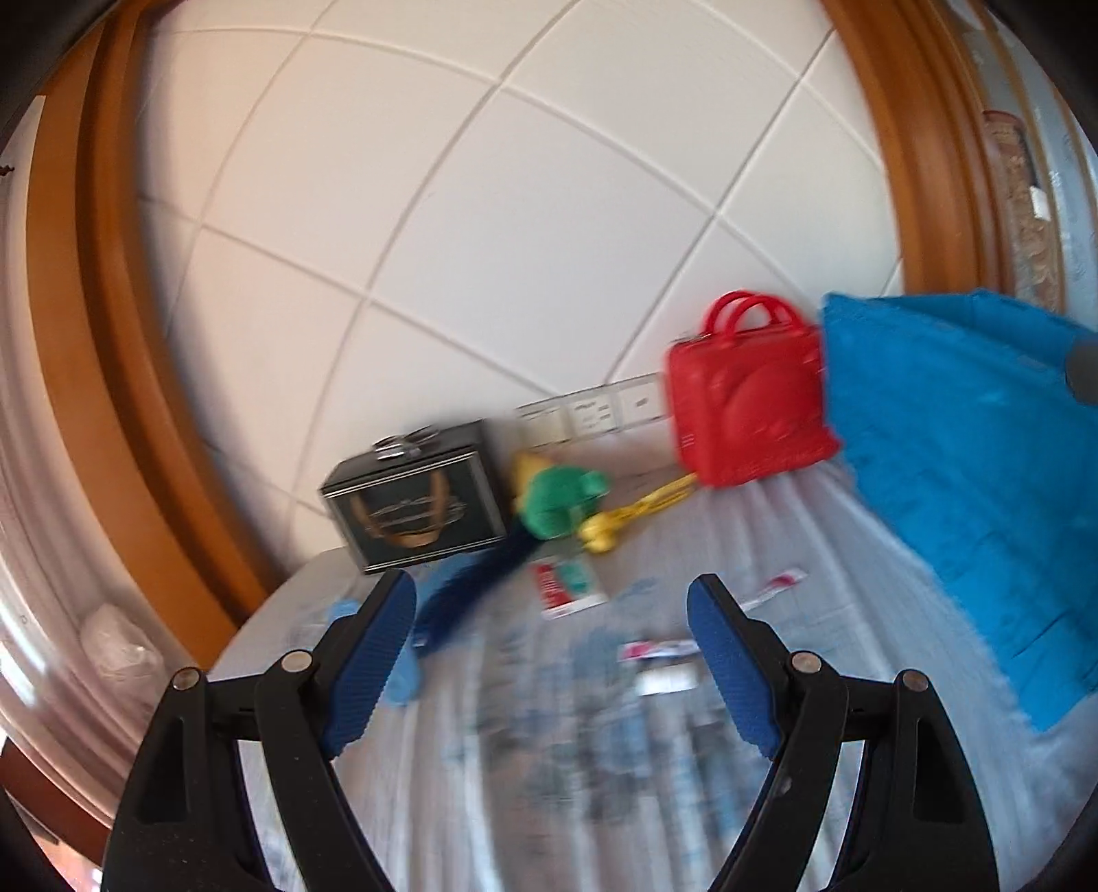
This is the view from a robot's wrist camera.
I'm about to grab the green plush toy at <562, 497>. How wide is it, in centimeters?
10.2 centimeters

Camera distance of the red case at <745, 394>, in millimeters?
546 millimeters

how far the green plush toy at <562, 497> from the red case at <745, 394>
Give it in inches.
11.9 inches

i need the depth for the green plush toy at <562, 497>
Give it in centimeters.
59.9 centimeters

